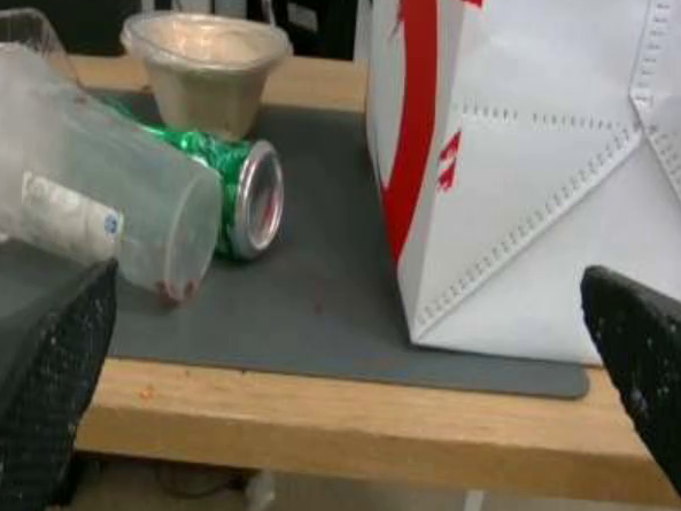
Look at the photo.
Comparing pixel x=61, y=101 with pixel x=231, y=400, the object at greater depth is pixel x=61, y=101.
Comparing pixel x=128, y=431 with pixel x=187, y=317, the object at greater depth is pixel x=187, y=317.
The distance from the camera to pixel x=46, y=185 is 303 mm.
